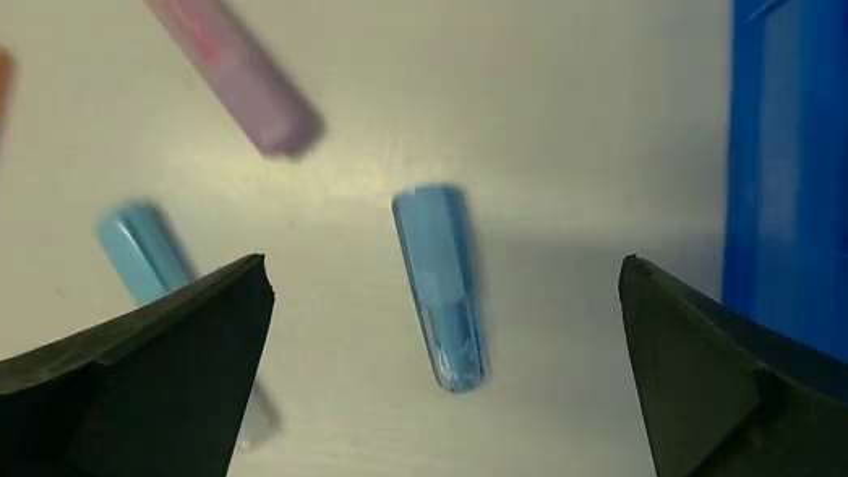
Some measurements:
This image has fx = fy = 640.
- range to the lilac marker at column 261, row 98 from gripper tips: 15.7 cm
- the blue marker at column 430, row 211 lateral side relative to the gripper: Left
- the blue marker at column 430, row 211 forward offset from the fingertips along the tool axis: 8.1 cm
